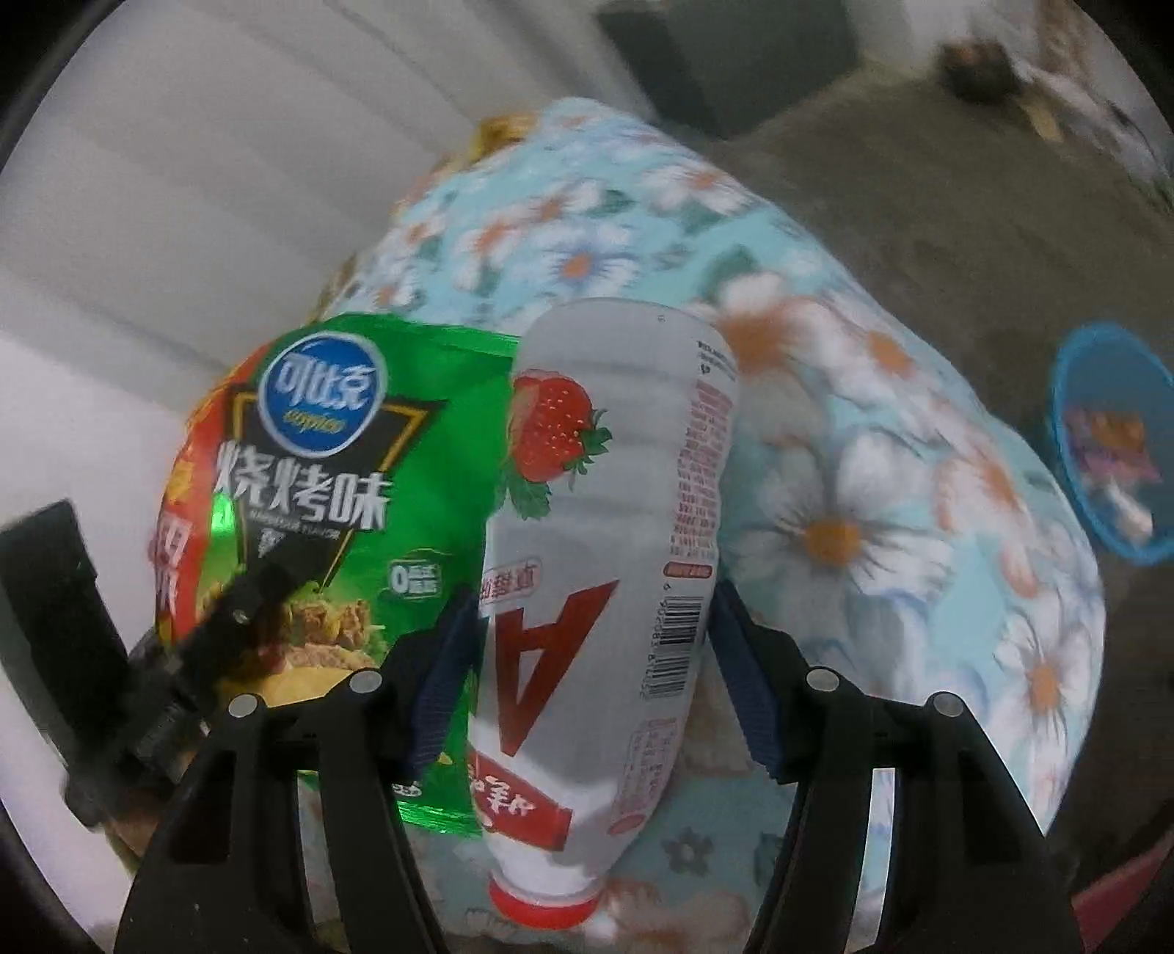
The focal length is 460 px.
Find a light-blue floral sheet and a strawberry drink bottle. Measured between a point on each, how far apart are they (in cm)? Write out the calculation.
Light-blue floral sheet: pixel (894, 528), depth ≈ 11.0 cm
Strawberry drink bottle: pixel (601, 538), depth ≈ 9.8 cm
Gap across the image ≈ 8.4 cm
Depth gap = 11.0 − 9.8 = 1.2 cm
Straight-line distance = √(gap across the image² + depth gap²) = √(8.4² + 1.2²) = 8.5 cm
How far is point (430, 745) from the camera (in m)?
0.07
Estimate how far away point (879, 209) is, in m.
0.61
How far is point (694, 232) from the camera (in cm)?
17.1
